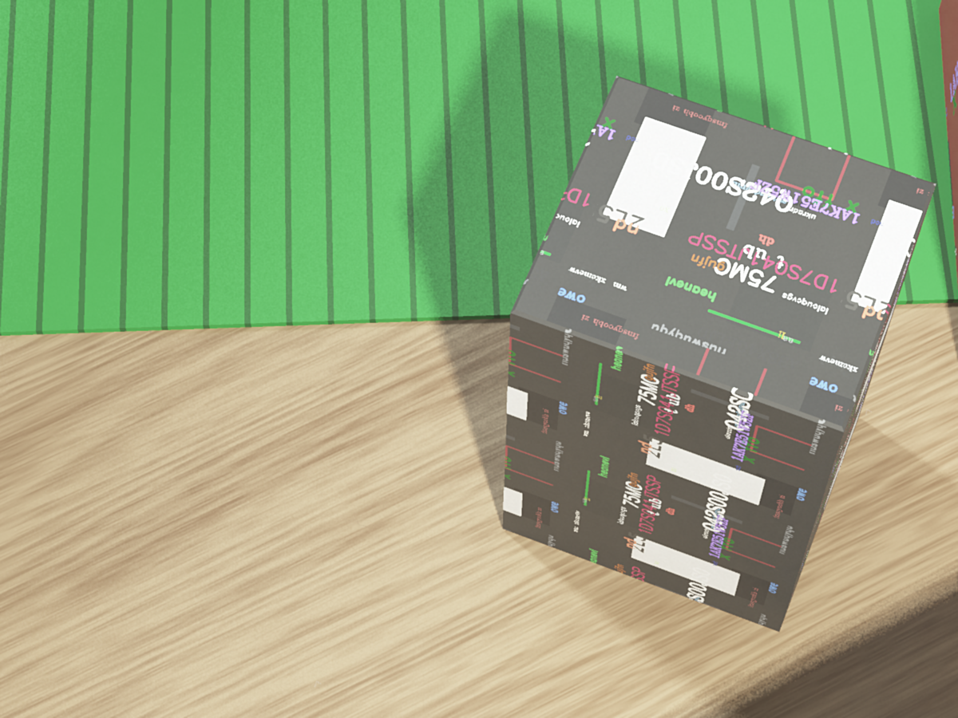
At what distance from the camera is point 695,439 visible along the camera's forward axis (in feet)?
1.92

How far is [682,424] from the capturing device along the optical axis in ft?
1.90

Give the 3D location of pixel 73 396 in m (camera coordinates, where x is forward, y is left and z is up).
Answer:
(0.696, 0.112, -0.011)

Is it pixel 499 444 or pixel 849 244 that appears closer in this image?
pixel 849 244

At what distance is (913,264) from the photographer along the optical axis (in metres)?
0.71

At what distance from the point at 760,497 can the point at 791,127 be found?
17.1cm

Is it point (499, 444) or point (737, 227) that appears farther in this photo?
point (499, 444)

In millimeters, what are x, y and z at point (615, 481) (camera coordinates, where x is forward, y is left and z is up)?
(623, -34, -30)

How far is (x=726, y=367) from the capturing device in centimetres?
55.9

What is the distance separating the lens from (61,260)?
71.3 cm

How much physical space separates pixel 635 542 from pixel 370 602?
0.07 metres

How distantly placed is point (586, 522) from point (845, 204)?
0.400ft

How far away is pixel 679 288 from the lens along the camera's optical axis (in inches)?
22.34

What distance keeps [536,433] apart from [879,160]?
17.0 cm

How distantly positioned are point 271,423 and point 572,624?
0.10 metres

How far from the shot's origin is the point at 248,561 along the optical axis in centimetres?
67.4

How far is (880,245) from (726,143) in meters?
0.04

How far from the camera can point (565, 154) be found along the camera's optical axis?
729 mm

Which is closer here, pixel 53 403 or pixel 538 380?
pixel 538 380

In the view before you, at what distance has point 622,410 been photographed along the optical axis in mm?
586

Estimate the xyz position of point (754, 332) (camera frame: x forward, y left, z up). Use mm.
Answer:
(563, -62, 6)
